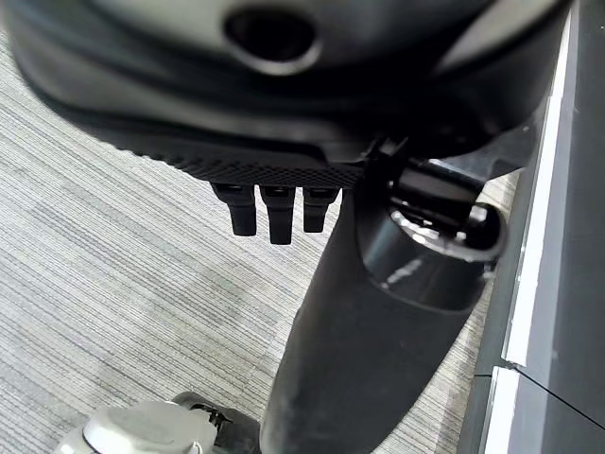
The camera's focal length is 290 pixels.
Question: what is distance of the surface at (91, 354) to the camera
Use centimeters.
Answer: 50.0 centimeters

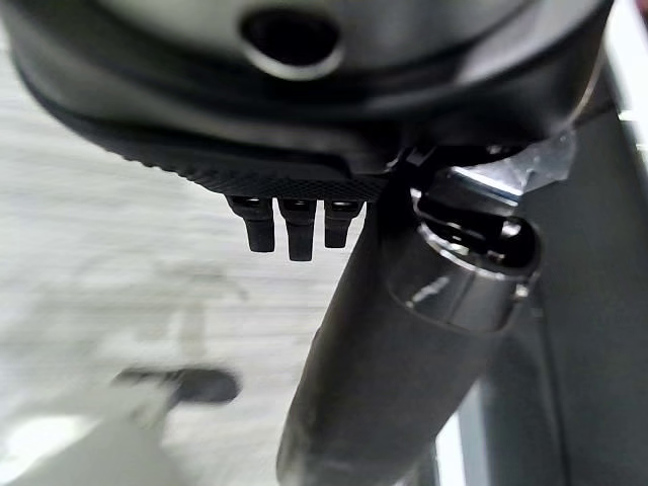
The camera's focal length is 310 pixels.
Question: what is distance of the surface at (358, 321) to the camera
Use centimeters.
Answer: 7.7 centimeters

